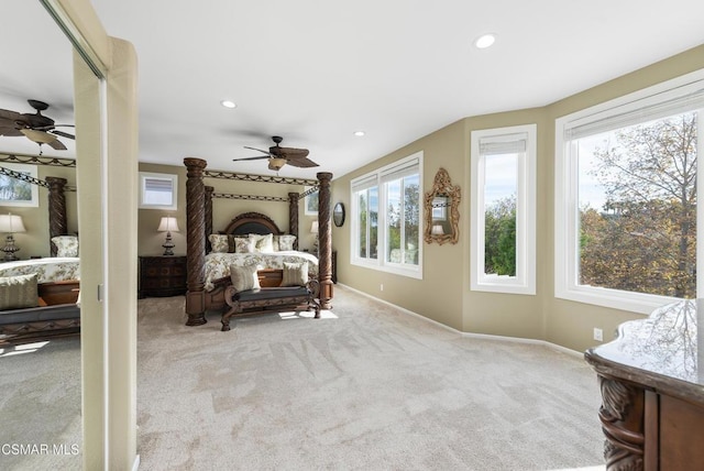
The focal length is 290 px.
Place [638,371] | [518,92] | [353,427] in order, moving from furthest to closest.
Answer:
[518,92]
[353,427]
[638,371]

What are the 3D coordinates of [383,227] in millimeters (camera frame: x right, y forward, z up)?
(582, 5375, 153)

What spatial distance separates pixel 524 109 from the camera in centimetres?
334

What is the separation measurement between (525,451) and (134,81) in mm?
2989

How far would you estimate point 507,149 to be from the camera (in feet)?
11.3

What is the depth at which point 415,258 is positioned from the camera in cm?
464

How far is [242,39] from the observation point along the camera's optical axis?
7.09 ft

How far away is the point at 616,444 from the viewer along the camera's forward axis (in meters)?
0.71

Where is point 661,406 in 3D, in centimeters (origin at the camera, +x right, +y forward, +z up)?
(70, 65, -39)

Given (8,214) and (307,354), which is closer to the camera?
(8,214)

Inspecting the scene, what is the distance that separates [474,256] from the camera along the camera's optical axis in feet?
11.6

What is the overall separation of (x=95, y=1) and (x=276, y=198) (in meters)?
5.41

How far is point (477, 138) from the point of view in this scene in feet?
11.6

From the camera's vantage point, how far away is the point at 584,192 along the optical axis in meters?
3.01

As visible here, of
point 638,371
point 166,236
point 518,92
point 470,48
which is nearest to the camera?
point 638,371

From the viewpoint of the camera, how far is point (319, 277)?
489cm

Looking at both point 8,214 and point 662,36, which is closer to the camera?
point 8,214

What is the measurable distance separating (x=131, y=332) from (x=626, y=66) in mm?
4165

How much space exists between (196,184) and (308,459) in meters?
3.73

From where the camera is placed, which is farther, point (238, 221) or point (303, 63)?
point (238, 221)

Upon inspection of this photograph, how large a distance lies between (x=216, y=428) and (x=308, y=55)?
2.80 meters

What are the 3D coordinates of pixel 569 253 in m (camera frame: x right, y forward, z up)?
(2.31, 3.08, -0.19)

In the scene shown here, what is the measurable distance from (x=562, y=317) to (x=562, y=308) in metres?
0.10
